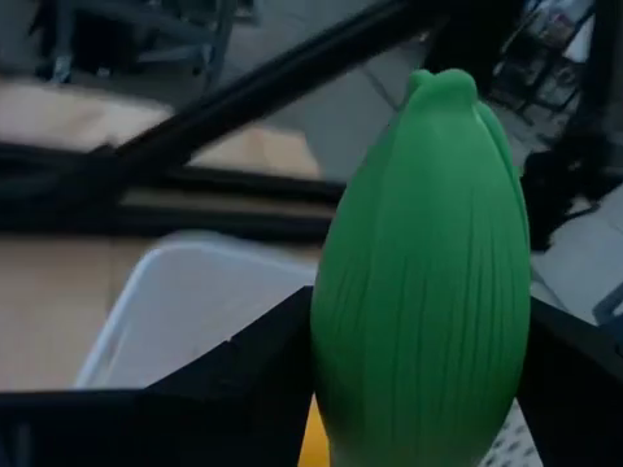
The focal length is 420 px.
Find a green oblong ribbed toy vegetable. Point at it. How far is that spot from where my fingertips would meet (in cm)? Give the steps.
Where the fingertips would meet: at (409, 311), depth ≈ 11.0 cm
Green oblong ribbed toy vegetable: at (421, 299), depth ≈ 7.2 cm
Ahead = object depth - fingertip depth = 7.2 - 11.0 = -3.8 cm
Right of the fingertips ≈ -0.1 cm
Down from the fingertips ≈ -0.9 cm
Distance = √(ahead² + right² + down²) = √((-3.8)² + (-0.1)² + (-0.9)²) = 3.9 cm
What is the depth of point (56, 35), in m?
1.903
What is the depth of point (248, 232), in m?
0.317
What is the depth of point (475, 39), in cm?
26.6
